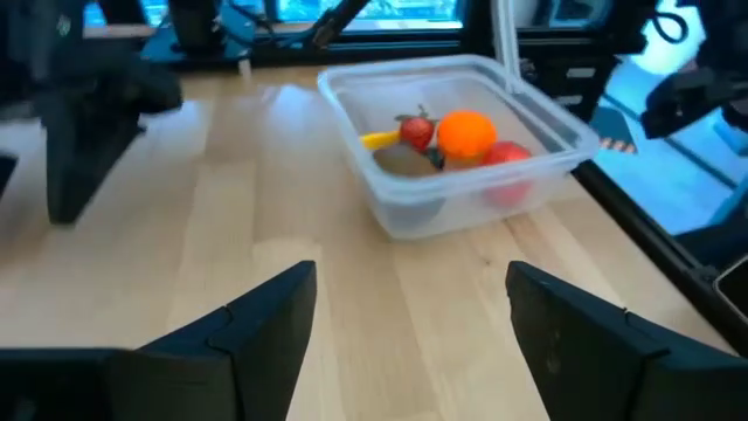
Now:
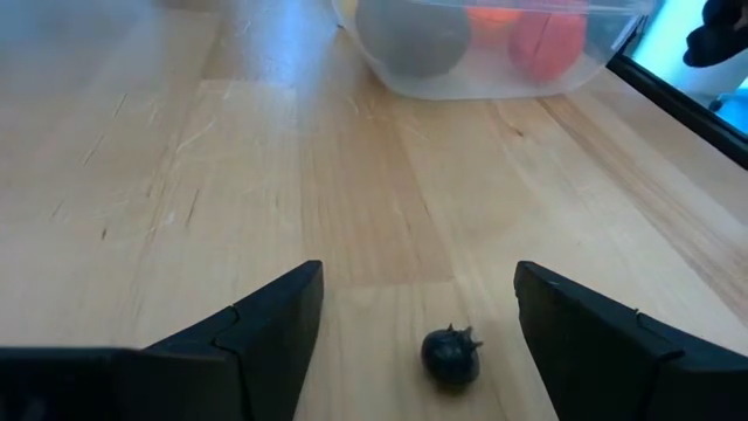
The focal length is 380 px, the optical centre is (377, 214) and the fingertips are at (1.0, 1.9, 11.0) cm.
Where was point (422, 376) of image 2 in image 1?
out of view
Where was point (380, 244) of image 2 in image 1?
[389, 386]
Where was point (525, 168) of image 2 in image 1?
[489, 299]
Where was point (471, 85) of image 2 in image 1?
[451, 222]
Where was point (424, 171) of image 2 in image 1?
[416, 310]
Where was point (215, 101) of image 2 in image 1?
[268, 262]
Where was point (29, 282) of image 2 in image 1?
out of view
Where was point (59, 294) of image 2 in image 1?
out of view
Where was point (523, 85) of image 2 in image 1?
[491, 214]
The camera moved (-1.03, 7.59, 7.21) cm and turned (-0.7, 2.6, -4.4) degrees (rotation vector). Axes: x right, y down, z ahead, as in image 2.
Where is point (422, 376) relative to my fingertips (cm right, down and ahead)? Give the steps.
Match in image 1: out of view, so can't triangulate
Depth by eye ~ 9.4 cm
Right of the camera = (x - centre x) * depth / focal length = (422 - 377) * 9.4 / 380 = 1.1 cm
Down from the camera = (y - centre y) * depth / focal length = (376 - 214) * 9.4 / 380 = 4.0 cm
From the fingertips = (right, down, depth) - fingertips = (1.1, 4.0, 9.4) - (1.0, 1.9, 11.0) = (0.1, 2.1, -1.6) cm
Would closing now pinch that exact spot? maybe
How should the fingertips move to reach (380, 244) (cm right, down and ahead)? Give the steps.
Match in image 1: (389, 386)
Lens distortion: small
With the camera's turn undone = (389, 386) rotated by (0.7, -2.6, 4.4) degrees = (359, 380)
Parallax in y = 380 - 244 = 136 px
Pixels from centre = 380 - 214 = 166 px
Depth = (focal length * move down - pixels from centre * move ahead) / parallax = (380 * 7.59 - 166 * 7.21) / 136 = (2884.2 - 1196.86) / 136 = 1687.34 / 136 = 12.4 cm
Right of the camera = (x - centre x) * depth / focal length = (380 - 377) * 12.4 / 380 = 0.1 cm
Down from the camera = (y - centre y) * depth / focal length = (244 - 214) * 12.4 / 380 = 1.0 cm
From the fingertips = (right, down, depth) - fingertips = (0.1, 1.0, 12.4) - (1.0, 1.9, 11.0) = (-0.9, -0.9, 1.4) cm
Would closing now pinch that exact spot? no
